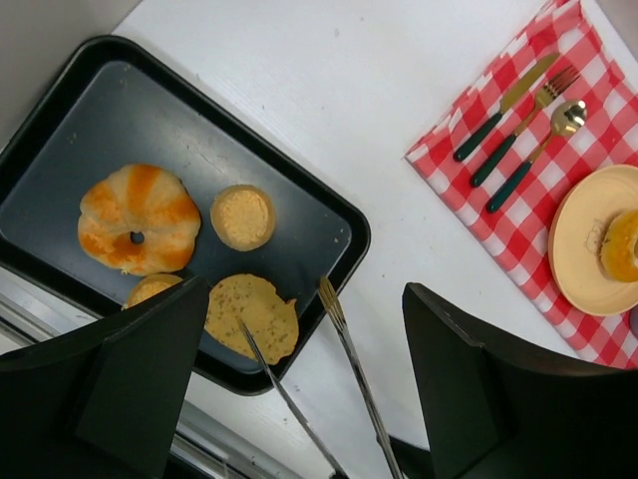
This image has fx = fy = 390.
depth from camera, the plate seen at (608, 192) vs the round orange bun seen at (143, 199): farther
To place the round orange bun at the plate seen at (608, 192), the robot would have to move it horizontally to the right in the image.
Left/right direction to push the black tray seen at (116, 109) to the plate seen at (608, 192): right.
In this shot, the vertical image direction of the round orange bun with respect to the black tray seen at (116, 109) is down.
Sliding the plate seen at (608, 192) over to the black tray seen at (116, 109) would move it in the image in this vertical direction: up.
